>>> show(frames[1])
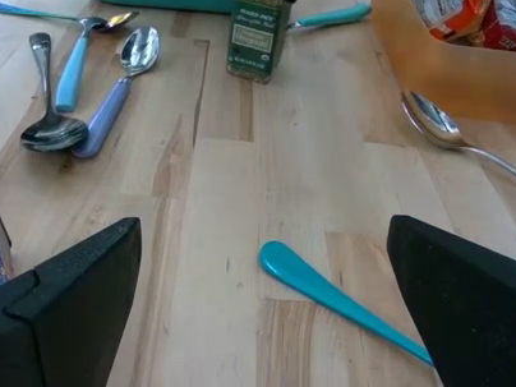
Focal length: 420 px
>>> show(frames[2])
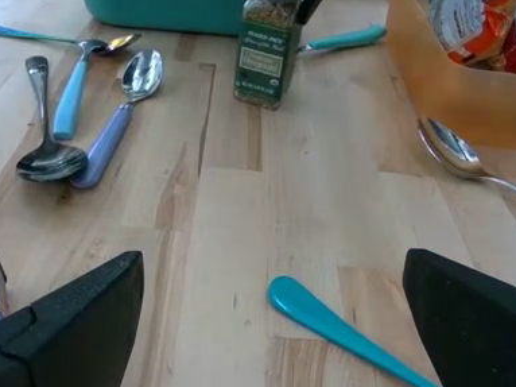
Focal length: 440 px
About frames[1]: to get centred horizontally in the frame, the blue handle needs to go right.
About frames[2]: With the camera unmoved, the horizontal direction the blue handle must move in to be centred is right.
